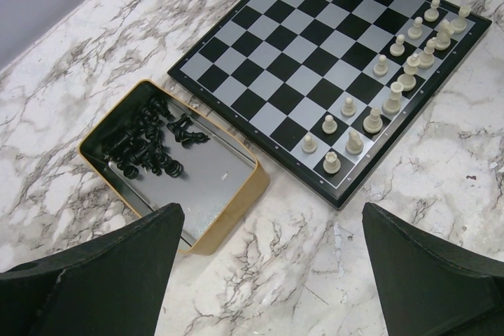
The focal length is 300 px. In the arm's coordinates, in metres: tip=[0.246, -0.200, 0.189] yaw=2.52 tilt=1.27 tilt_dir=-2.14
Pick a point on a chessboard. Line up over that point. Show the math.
Chessboard: pixel (286, 66)
Where the gripper would land: (306, 254)
Error right in the image: about -0.015 m
Error up in the image: about 0.217 m
Image right, in the arm's axes = (cos(yaw), sin(yaw)) = (cos(2.52), sin(2.52)) = (-0.813, 0.582)
Image up, in the arm's axes = (-sin(yaw), cos(yaw)) = (-0.582, -0.813)
Move = error right * image right + error up * image up = -0.015 * (-0.813, 0.582) + 0.217 * (-0.582, -0.813) = (-0.114, -0.185) m
New position = tip + move = (0.246, -0.200) + (-0.114, -0.185) = (0.132, -0.385) m
Length of the move = sqrt((-0.114)^2 + (-0.185)^2) = 0.217 m
Lined up before the move (within 0.02 m)? 0.217 >= 0.02, so no
